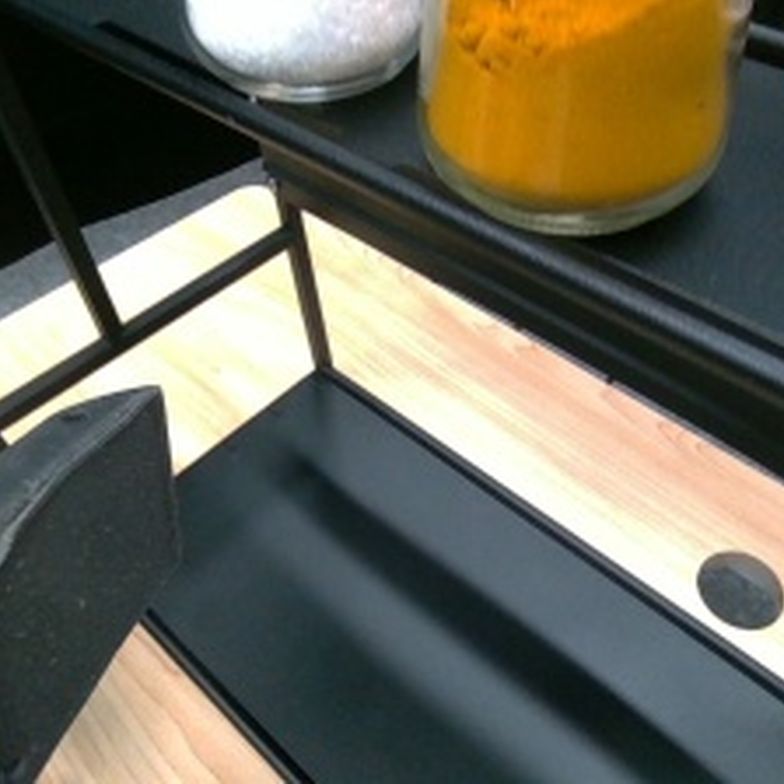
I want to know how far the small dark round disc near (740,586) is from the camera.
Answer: 418mm
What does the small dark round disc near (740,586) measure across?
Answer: 47mm
